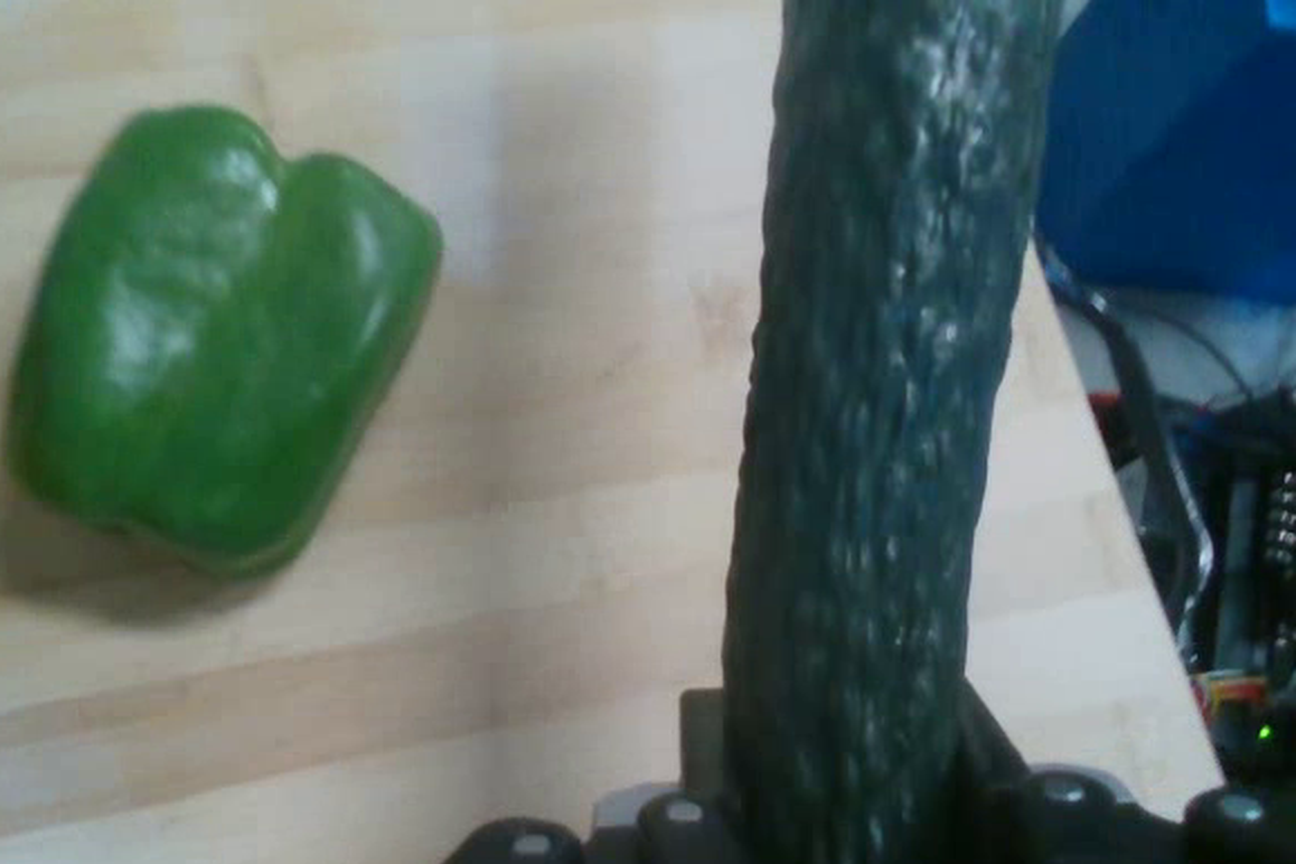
Hey, how wide's the pepper seen at x=229, y=307? Reply in plain English.
Answer:
Width-wise, the pepper seen at x=229, y=307 comes in at 0.063 m.
